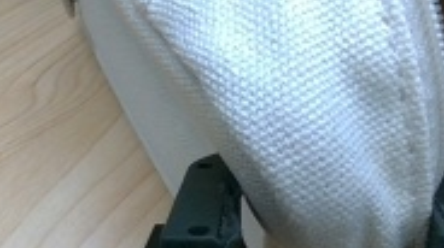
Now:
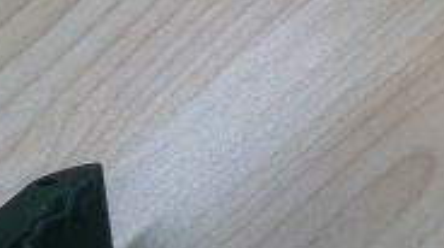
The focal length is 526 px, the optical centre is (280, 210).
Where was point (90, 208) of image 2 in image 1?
on the gripper
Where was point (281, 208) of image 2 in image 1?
out of view
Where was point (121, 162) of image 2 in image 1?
out of view
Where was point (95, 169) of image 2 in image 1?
on the gripper
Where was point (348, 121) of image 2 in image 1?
out of view
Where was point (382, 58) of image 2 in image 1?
out of view
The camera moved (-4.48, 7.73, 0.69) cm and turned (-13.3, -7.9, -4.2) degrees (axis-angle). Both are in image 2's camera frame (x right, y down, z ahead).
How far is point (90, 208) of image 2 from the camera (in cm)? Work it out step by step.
Same point in image 1: it moves with the camera, so can't triangulate
Depth ≈ 8.1 cm
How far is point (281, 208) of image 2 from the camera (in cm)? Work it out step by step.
Same point in image 1: out of view, so can't triangulate
Depth ≈ 10.8 cm
